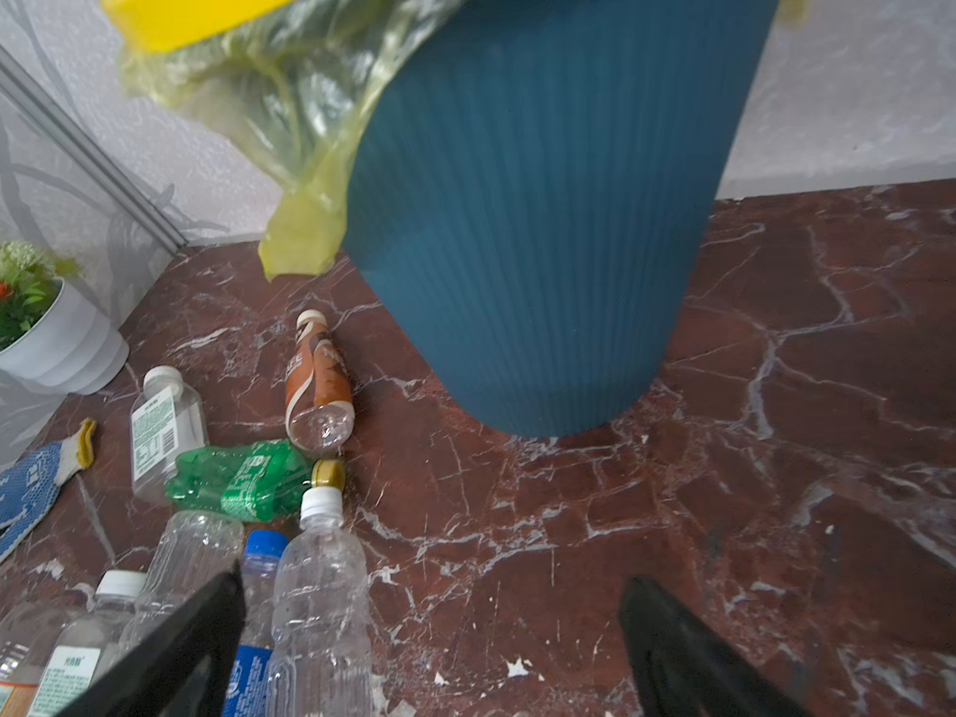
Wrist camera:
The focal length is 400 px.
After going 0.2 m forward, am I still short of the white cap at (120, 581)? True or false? false
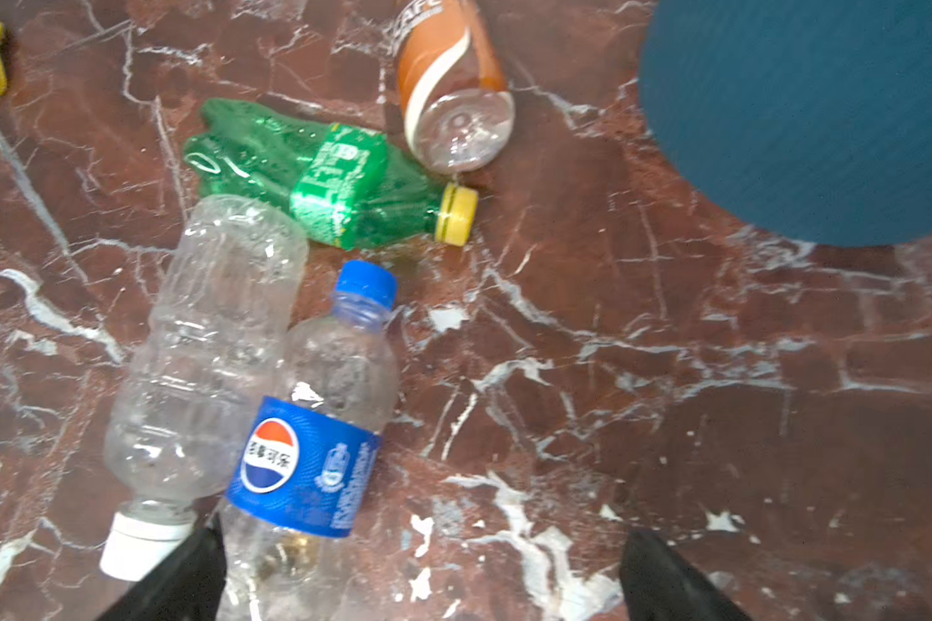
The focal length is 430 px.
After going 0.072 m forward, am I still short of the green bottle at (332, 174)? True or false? true
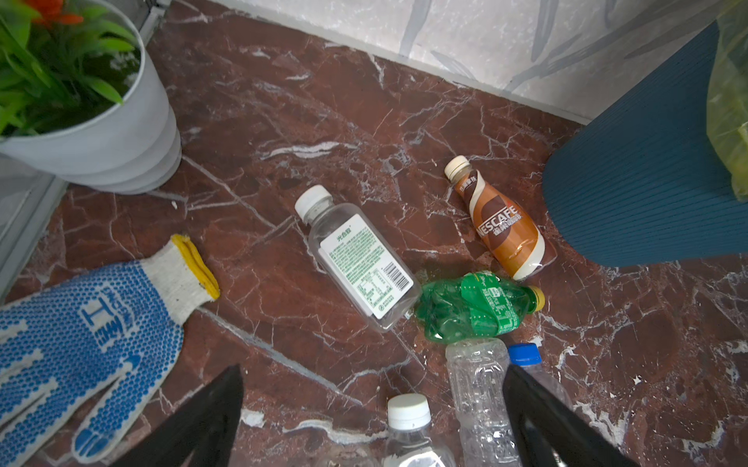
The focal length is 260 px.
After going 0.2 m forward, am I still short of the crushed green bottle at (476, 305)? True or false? false
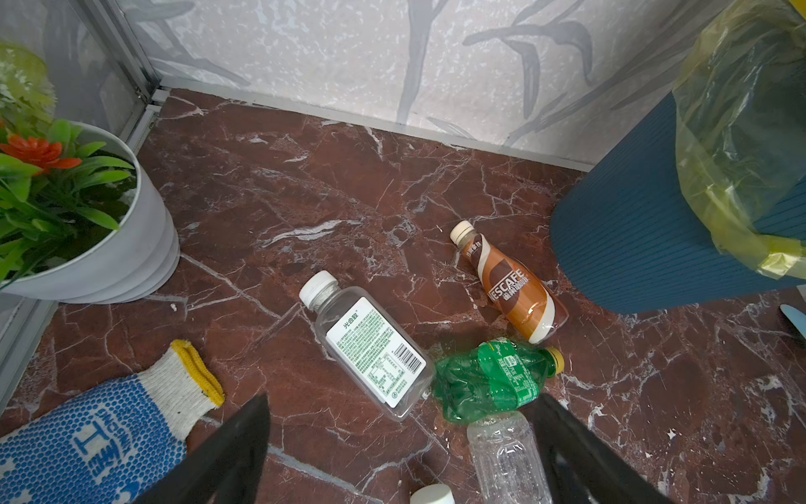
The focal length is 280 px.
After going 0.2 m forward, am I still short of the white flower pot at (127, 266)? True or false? false
